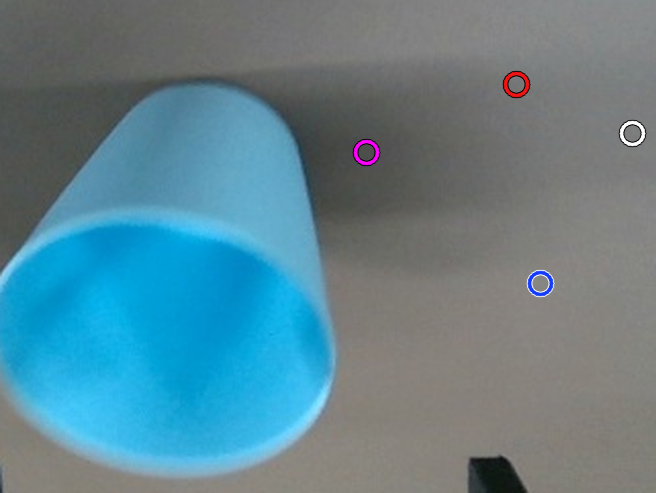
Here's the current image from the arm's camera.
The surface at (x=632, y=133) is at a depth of 24 cm.
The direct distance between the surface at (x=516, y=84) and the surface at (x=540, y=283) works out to 8 cm.
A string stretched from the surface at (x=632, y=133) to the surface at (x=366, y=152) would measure 8 cm.
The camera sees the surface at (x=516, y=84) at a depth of 23 cm.
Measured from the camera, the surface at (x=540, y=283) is 27 cm away.
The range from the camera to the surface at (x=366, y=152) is 24 cm.
